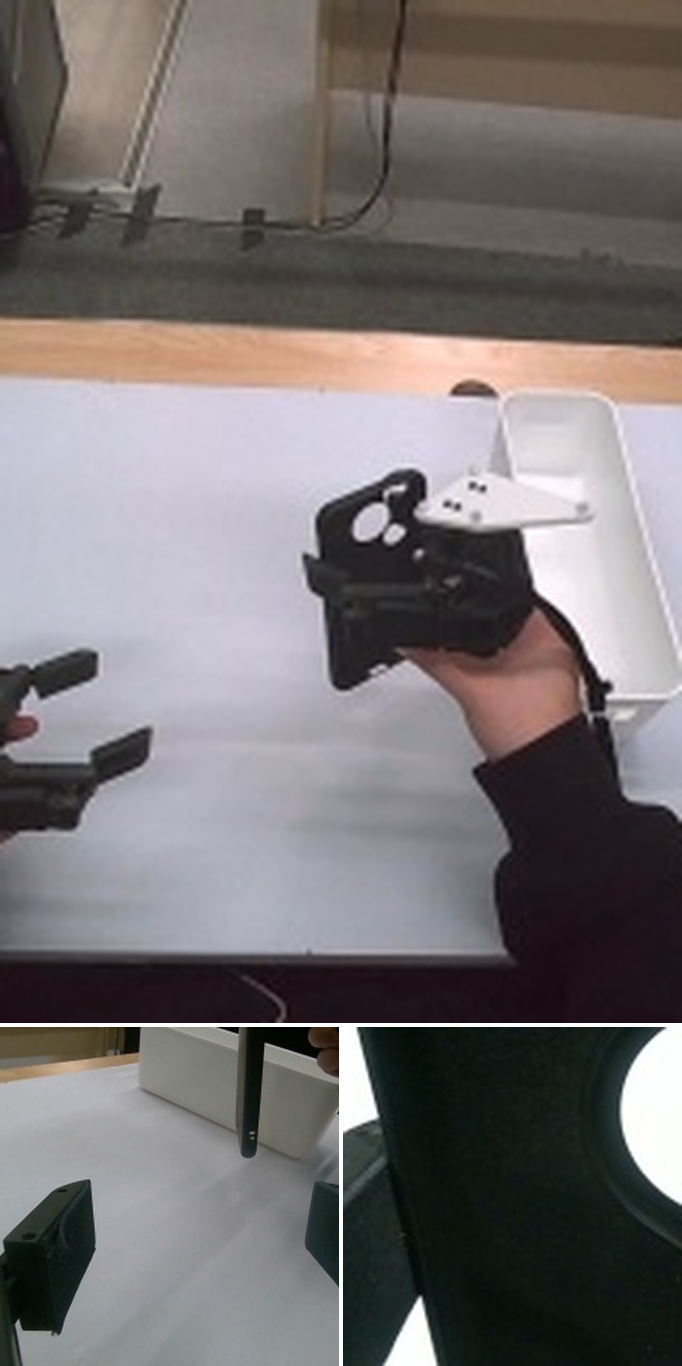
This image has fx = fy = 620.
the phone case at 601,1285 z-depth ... 7.5 centimetres
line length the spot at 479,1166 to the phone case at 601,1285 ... 2.1 centimetres
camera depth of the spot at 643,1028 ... 6.0 centimetres
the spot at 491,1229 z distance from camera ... 7.5 centimetres
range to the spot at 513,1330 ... 8.1 centimetres
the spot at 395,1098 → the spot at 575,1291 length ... 3.1 centimetres
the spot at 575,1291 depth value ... 7.6 centimetres
